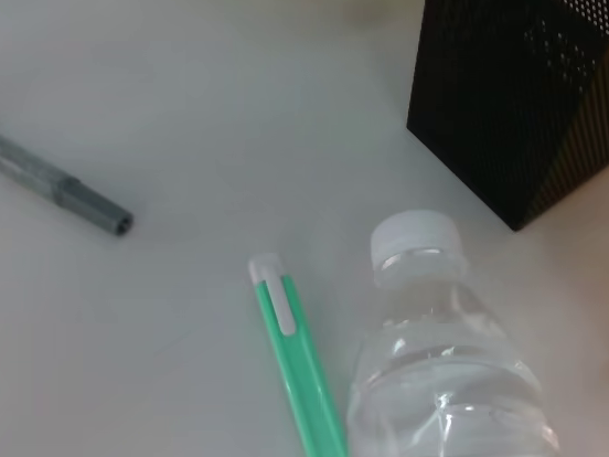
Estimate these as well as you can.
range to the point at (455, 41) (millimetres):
242
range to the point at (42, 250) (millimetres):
283
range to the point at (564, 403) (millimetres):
246
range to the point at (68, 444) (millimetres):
245
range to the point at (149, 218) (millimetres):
289
